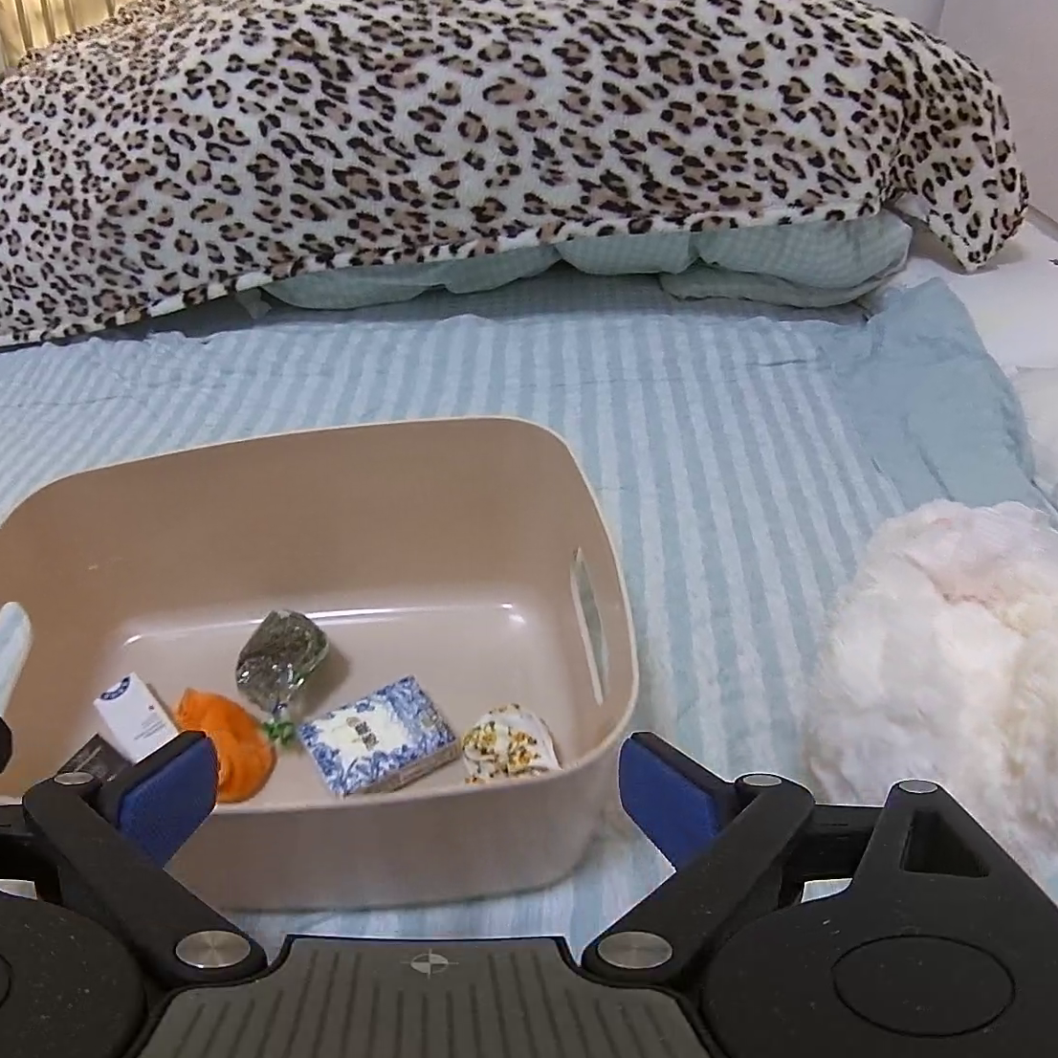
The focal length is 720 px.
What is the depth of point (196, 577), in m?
0.398
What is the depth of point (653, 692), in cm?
34.8
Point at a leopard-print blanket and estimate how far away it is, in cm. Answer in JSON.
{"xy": [433, 117], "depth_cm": 52.3}
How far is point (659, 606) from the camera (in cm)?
38.6
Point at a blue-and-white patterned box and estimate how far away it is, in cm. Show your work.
Pixel: (381, 734)
Edges: (318, 769), (442, 713)
Apparent size = sqrt((442 - 318)**2 + (769 - 713)**2) = 136 px
True size ~ 6.4 cm
Distance from the camera = focal length * true size / apparent size = 720 * 6.4 / 136 = 33.9 cm
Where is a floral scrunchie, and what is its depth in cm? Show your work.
Pixel: (510, 743)
Edges: (462, 752), (551, 734)
Apparent size = sqrt((551 - 462)**2 + (752 - 734)**2) = 91 px
True size ~ 4.2 cm
Distance from the camera = focal length * true size / apparent size = 720 * 4.2 / 91 = 33.2 cm
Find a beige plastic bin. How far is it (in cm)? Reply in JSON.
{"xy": [338, 451], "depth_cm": 35.3}
